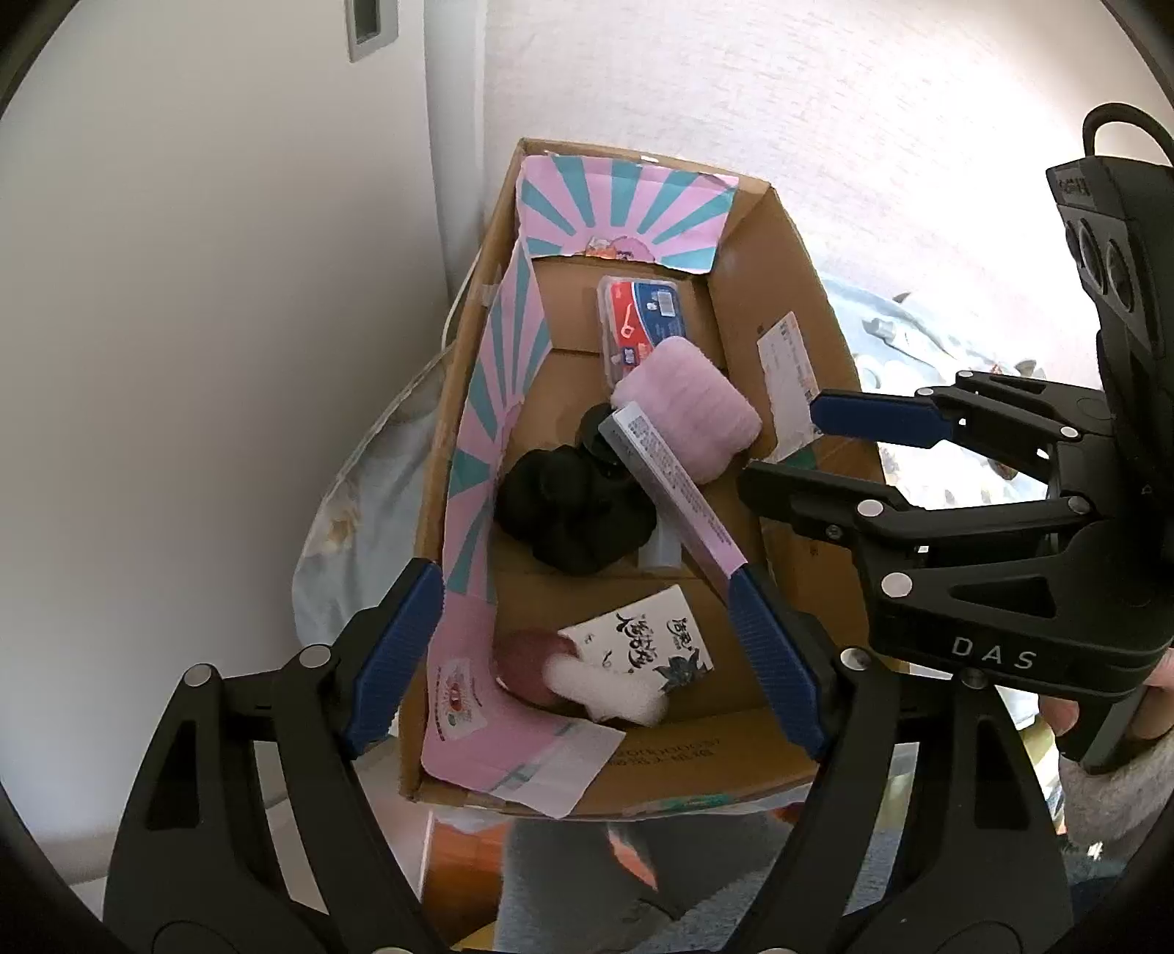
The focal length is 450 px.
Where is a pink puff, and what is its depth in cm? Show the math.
Position in the image: (698, 412)
Edge pixels: (641, 362), (734, 453)
Apparent size = sqrt((734 - 641)**2 + (453 - 362)**2) = 130 px
True size ~ 6.0 cm
Depth = focal length * true size / apparent size = 450 * 6.0 / 130 = 20.8 cm
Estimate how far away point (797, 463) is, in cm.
19.4
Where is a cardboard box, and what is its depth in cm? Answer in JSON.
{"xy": [719, 746], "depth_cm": 14.4}
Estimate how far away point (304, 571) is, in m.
0.181
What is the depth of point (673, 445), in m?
0.197
